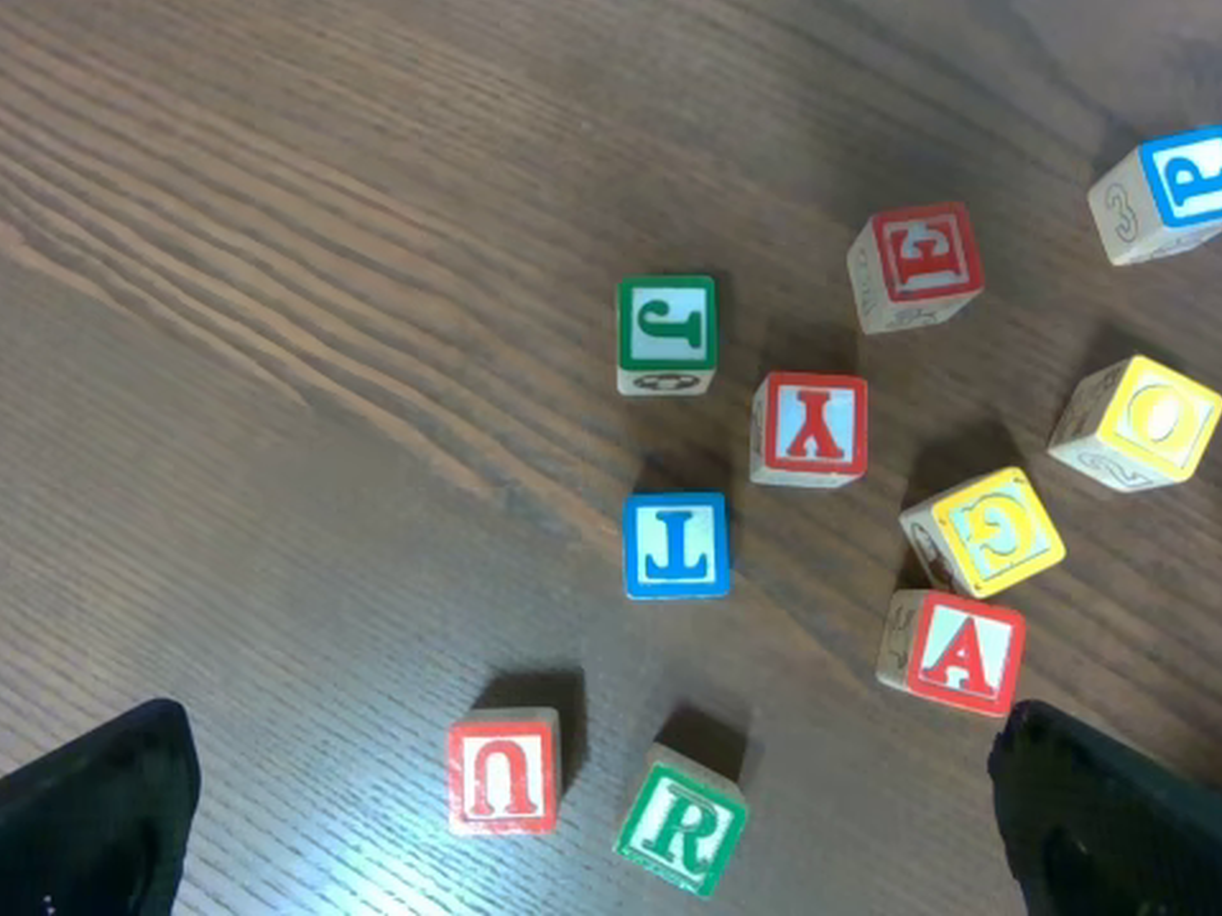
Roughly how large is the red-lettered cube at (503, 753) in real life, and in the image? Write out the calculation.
Real size: about 3.3 cm
Edge pixels: (503, 710), (503, 833)
Size in pixels = 833 - 710 = 123 px
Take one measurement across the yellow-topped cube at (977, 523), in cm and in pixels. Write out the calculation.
Real size: about 3.2 cm
Edge pixels: (959, 485), (1007, 586)
Size in pixels = sqrt((1007 - 959)^2 + (586 - 485)^2) = 112 px
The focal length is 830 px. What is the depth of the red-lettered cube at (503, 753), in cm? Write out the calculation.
Distance from the camera = focal length * real size / size in pixels = 830 * 3.3 / 123 = 22.3 cm
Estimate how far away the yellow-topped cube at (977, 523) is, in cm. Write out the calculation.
Distance from the camera = focal length * real size / size in pixels = 830 * 3.2 / 112 = 23.7 cm
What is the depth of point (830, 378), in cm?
24.7
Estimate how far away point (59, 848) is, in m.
0.075
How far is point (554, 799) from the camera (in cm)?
23.2
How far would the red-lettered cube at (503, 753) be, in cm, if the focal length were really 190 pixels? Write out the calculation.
Distance from the camera = focal length * real size / size in pixels = 190 * 3.3 / 123 = 5.1 cm
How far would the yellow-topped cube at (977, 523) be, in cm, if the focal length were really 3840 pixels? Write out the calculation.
Distance from the camera = focal length * real size / size in pixels = 3840 * 3.2 / 112 = 109.7 cm
